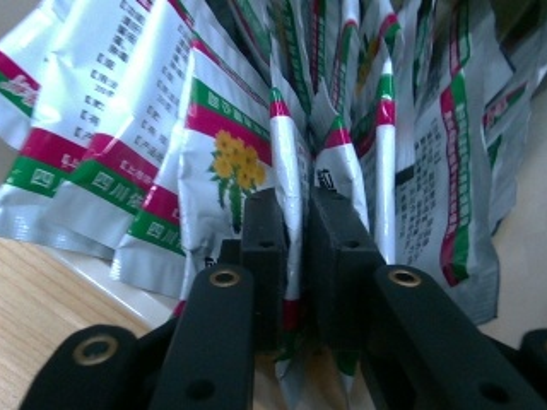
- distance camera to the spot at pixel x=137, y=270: 8.8 centimetres
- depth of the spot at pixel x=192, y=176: 9.0 centimetres
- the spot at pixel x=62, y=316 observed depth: 13.2 centimetres
